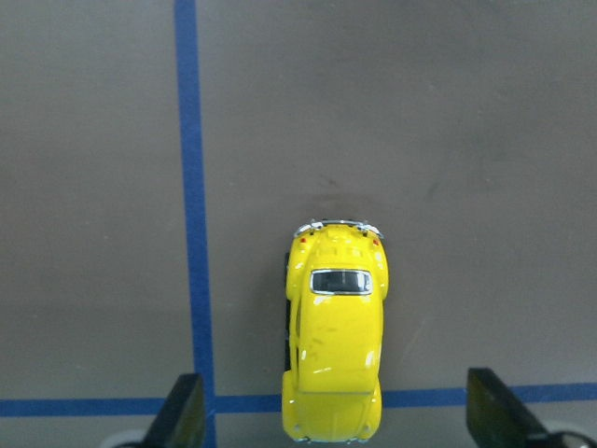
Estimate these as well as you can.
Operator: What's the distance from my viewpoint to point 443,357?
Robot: 224 mm
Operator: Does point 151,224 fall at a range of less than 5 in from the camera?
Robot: nope
